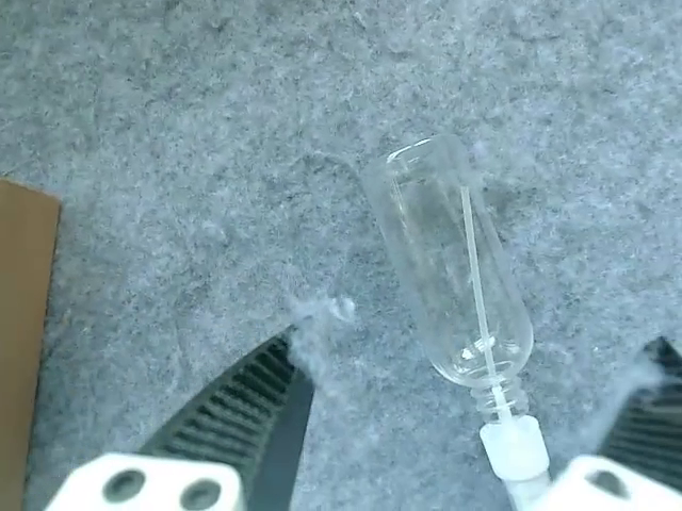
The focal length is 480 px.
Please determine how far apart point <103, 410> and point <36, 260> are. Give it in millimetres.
My estimate is 71 millimetres.
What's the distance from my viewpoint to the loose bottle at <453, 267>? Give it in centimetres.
About 21.1 centimetres from the camera.
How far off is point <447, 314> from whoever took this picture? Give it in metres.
Point <447, 314> sits about 0.210 metres away.
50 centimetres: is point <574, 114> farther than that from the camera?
No
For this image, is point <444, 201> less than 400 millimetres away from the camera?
Yes
